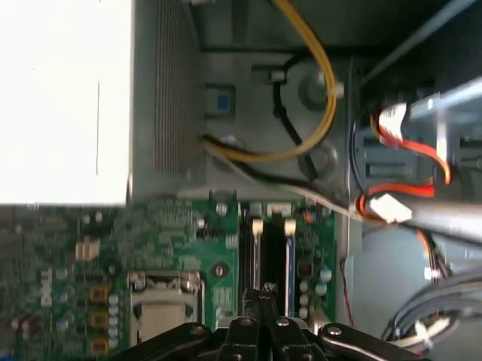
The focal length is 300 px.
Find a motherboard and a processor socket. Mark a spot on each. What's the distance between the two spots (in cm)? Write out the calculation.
Motherboard: at (96, 281), depth ≈ 20.8 cm
Processor socket: at (166, 297), depth ≈ 20.4 cm
Offset in the image plane ≈ 5.2 cm
Depth offset = 20.8 - 20.4 = 0.4 cm
Straight-line distance = √(offset in the image plane² + depth offset²) = √(5.2² + 0.4²) = 5.2 cm
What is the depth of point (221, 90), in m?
0.218
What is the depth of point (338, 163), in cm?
22.0
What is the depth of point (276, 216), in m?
0.203
